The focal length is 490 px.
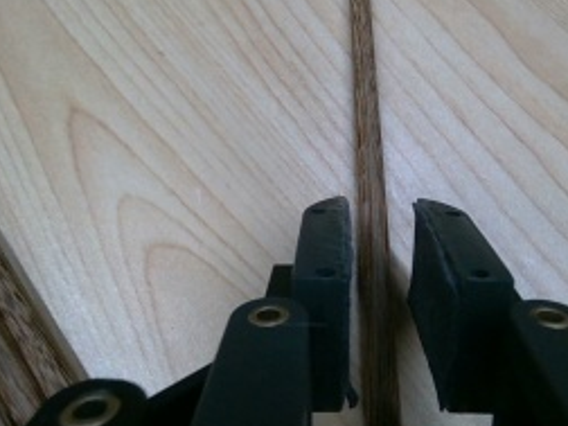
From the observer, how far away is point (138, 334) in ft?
0.364

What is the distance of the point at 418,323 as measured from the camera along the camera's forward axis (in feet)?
0.292

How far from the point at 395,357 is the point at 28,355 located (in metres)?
0.076

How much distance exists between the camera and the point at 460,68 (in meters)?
0.134

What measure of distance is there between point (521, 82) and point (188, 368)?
0.114m

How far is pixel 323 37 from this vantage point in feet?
0.466

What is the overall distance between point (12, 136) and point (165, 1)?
0.058 m

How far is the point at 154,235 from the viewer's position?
120mm

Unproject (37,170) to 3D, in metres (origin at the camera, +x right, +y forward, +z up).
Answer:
(-0.061, 0.130, 0.011)

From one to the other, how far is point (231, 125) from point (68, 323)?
0.061 m

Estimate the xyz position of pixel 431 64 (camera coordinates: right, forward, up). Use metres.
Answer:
(0.042, 0.136, 0.042)

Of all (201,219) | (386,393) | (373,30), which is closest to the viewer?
(386,393)

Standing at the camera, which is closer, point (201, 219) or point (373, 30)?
point (201, 219)

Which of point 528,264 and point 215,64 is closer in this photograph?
point 528,264

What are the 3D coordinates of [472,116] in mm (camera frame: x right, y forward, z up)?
(51, 128, 26)

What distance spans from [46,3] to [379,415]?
14.7 centimetres

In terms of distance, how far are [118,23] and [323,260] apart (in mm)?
109

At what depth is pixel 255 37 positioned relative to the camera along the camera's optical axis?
14.4cm

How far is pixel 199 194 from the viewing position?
0.124 m

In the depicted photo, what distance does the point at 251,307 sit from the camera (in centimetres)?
7.2

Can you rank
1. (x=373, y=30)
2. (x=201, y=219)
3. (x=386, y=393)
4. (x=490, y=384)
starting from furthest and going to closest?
1. (x=373, y=30)
2. (x=201, y=219)
3. (x=386, y=393)
4. (x=490, y=384)

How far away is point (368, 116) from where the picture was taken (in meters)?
0.130
